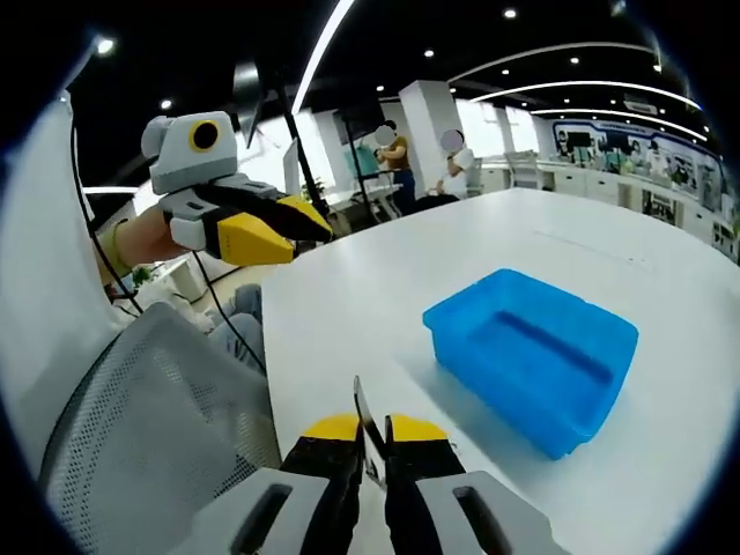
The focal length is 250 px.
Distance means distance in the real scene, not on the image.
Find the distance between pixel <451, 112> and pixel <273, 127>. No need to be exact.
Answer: 299 cm
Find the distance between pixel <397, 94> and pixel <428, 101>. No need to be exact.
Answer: 114 cm
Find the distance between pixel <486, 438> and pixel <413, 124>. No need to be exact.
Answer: 435 cm
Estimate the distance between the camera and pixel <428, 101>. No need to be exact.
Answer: 280 cm
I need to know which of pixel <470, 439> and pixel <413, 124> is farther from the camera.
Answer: pixel <413, 124>
